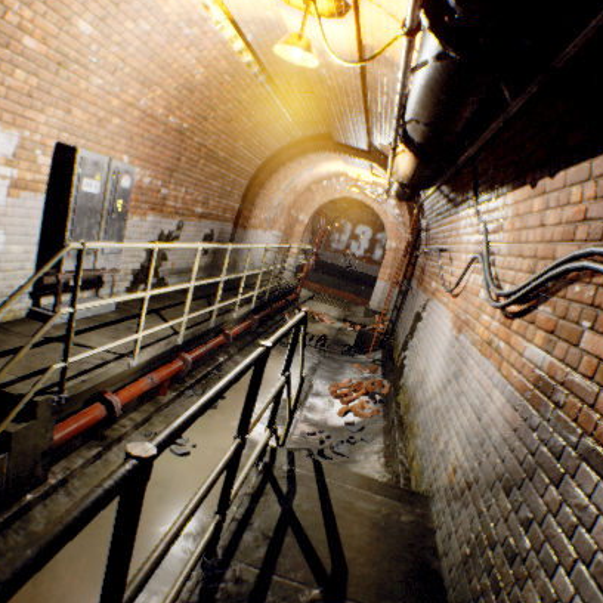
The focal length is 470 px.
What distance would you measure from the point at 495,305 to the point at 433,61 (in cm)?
165

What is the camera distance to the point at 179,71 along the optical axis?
248 inches

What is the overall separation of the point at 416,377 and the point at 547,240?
383cm

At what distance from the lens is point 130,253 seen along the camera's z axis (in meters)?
7.44

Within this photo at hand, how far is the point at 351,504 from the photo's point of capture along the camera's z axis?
3.34 meters

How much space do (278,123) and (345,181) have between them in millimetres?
8116

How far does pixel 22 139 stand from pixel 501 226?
174 inches

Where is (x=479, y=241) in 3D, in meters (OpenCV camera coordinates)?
(1.73, -0.55, 4.66)

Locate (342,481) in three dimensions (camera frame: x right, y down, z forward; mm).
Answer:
(332, 1466, 3657)

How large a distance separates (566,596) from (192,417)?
1454 millimetres

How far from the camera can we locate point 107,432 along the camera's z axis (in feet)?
16.7

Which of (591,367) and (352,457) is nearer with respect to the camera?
(591,367)

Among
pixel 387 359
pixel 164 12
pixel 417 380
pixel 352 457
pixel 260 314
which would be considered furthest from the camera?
pixel 260 314

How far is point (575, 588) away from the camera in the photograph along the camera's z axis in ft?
4.89

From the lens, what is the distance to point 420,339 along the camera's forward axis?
7074mm

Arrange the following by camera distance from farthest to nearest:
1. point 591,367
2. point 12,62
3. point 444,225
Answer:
1. point 444,225
2. point 12,62
3. point 591,367

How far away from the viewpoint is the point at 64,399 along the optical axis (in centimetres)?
392

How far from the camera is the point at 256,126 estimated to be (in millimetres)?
9378

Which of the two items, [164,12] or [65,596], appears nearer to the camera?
[65,596]

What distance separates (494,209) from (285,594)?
3436 mm

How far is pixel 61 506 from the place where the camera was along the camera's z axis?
393cm

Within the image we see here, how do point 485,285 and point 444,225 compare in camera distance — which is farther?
point 444,225

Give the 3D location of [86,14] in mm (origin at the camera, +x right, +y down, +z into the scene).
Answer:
(-1879, -2468, 4624)
